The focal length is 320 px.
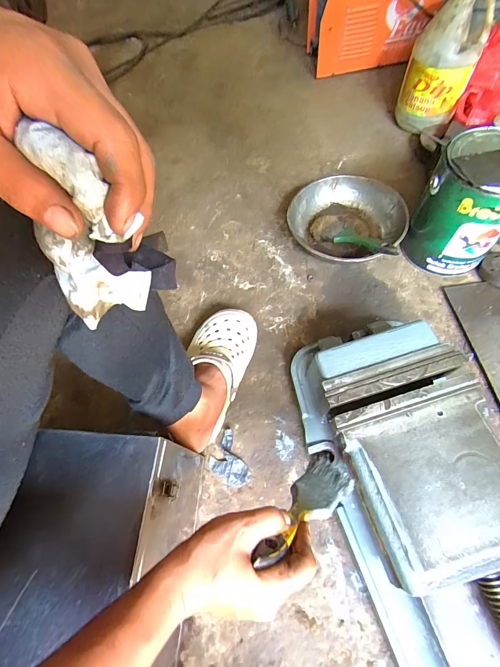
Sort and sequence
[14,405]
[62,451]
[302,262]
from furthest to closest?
[302,262], [62,451], [14,405]

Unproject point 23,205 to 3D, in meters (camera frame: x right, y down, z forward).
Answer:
(-0.098, -0.056, 0.138)

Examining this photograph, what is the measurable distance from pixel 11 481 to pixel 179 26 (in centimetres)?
234.7

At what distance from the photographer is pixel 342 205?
0.78m

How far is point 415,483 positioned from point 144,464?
0.32 meters

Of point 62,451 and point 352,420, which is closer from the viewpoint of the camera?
point 62,451

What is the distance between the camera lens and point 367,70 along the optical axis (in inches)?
40.94

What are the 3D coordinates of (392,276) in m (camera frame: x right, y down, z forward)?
(0.308, -0.124, 0.690)

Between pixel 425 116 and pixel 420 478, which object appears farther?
pixel 425 116

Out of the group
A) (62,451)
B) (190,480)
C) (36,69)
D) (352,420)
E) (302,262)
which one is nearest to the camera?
(36,69)

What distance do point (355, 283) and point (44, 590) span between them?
668mm

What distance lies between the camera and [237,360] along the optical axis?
0.57m

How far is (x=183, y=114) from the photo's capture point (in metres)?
1.14

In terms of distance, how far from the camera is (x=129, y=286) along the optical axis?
203 mm

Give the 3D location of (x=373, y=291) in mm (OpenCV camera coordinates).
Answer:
(259, -88, 670)

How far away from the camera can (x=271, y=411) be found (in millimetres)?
582

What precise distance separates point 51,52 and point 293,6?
1.37 meters

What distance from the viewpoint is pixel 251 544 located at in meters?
0.26

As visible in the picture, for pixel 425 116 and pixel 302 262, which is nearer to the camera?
pixel 302 262

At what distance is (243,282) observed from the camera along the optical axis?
71.5cm

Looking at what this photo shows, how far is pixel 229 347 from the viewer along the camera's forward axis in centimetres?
58.4

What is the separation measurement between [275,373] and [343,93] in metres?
1.00

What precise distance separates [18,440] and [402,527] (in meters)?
0.41
